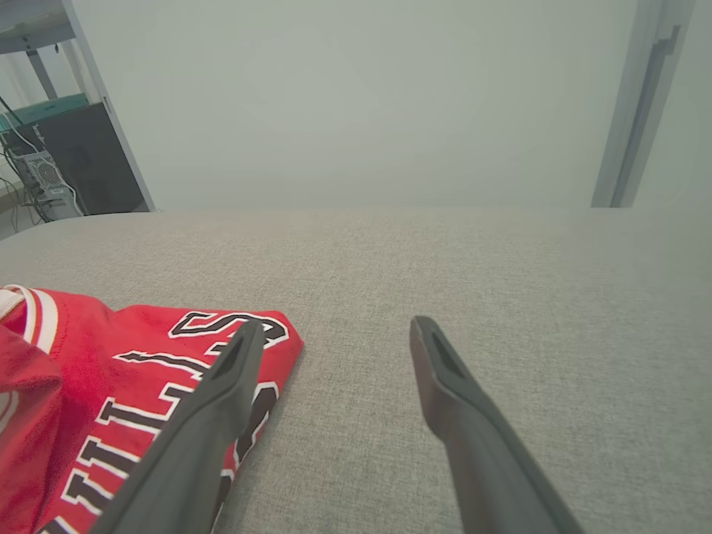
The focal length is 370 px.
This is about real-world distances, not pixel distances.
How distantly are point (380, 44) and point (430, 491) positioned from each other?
2.149ft

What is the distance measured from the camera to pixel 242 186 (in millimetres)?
804

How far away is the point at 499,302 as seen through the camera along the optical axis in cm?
24.8

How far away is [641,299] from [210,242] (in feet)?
1.208

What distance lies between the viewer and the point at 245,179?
0.794 m

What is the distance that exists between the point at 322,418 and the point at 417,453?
0.050 meters

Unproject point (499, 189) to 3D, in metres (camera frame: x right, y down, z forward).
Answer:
(0.256, -0.137, 0.687)

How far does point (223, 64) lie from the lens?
0.690 m

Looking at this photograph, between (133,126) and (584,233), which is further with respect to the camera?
(133,126)

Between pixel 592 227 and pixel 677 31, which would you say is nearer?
pixel 592 227

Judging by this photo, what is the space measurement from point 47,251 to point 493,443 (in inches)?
22.41

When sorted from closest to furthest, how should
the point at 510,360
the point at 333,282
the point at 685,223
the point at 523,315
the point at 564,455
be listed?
1. the point at 564,455
2. the point at 510,360
3. the point at 523,315
4. the point at 333,282
5. the point at 685,223

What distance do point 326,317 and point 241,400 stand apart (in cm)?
16.8

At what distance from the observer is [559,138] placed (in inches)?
24.72

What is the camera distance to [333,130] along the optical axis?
70.4 centimetres

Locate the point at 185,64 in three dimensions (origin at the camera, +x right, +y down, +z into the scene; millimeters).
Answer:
(-326, -386, 704)

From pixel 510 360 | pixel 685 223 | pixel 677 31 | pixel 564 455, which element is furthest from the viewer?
pixel 677 31

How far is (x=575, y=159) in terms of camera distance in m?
0.636

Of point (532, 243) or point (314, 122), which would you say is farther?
point (314, 122)

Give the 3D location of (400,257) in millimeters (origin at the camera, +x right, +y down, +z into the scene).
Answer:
(37, -7, 311)

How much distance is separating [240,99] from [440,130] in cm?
38.1

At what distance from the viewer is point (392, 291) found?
0.267 meters

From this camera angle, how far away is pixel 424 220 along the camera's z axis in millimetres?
386
